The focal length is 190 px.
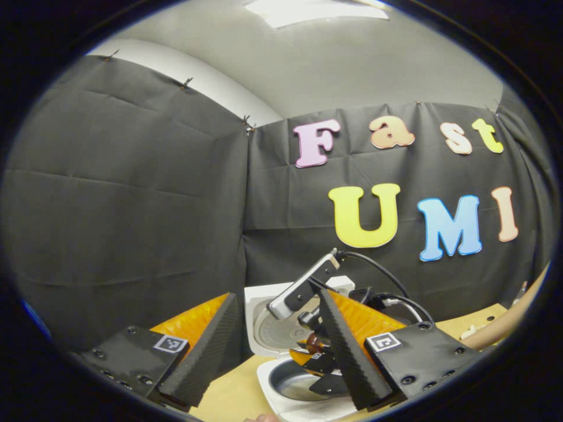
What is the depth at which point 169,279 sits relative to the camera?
65.8 cm

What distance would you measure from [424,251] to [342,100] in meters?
2.476

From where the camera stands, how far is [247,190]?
1.191 meters

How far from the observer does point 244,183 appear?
47.83 inches

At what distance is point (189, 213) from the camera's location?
0.827 meters

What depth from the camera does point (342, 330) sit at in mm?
85

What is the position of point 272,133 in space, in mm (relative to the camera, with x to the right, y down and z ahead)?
(-58, -635, 1242)

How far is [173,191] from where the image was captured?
76.1 centimetres

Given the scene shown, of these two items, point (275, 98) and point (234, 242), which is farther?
point (275, 98)

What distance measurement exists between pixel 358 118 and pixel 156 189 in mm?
1209

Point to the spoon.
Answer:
[314, 341]

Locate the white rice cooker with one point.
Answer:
[275, 375]

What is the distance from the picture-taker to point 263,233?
1.067 m

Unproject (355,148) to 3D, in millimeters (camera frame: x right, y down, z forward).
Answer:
(425, -405, 959)

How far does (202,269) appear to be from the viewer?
0.825 meters

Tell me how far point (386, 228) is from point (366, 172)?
13.74 inches

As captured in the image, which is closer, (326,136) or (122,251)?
(122,251)

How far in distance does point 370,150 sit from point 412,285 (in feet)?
2.698

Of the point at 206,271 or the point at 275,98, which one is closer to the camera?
the point at 206,271
